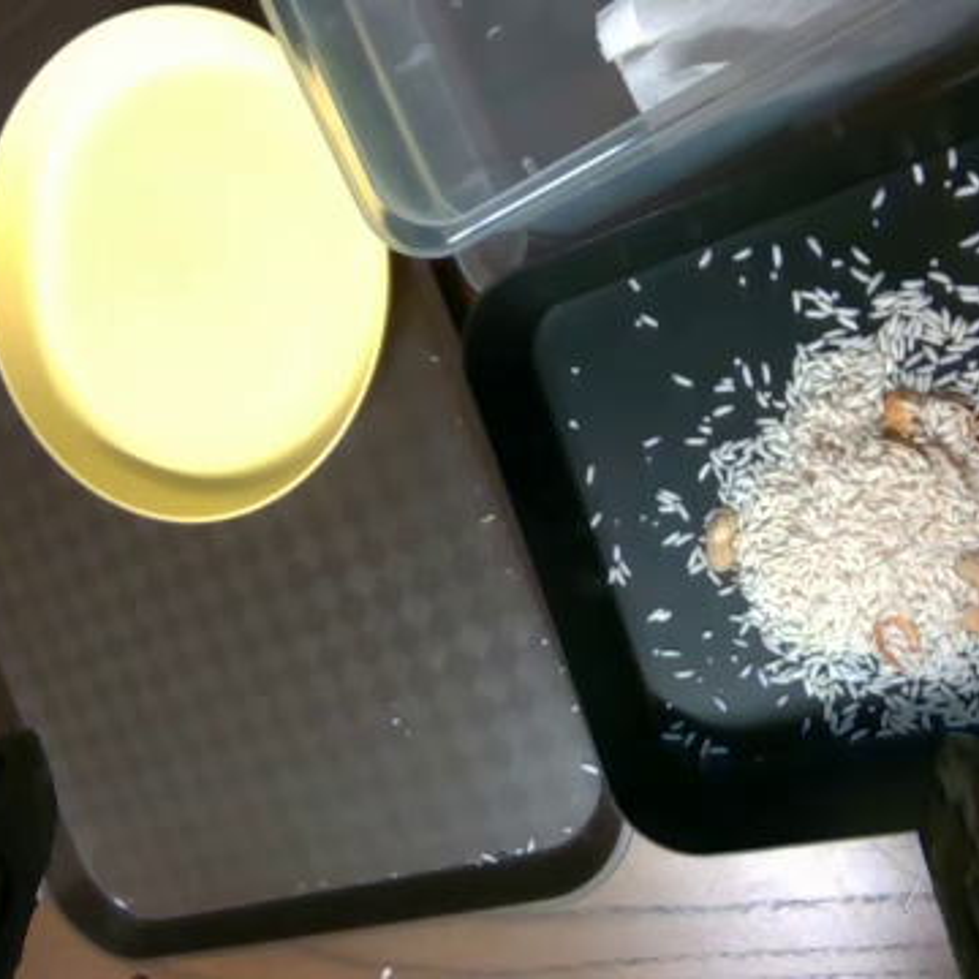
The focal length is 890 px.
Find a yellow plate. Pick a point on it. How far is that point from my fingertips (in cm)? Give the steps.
Where the fingertips would meet: at (474, 810), depth ≈ 9.5 cm
Yellow plate: at (178, 248), depth ≈ 34.1 cm
Ahead = object depth - fingertip depth = 34.1 - 9.5 = 24.6 cm
Right of the fingertips ≈ -11.5 cm
Down from the fingertips ≈ -12.7 cm
Total distance = sqrt(ahead^2 + right^2 + down^2) = sqrt(24.6^2 + (-11.5)^2 + (-12.7)^2) = 30.0 cm
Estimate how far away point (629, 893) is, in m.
0.33
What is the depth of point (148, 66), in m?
0.32
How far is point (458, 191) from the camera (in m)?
0.30
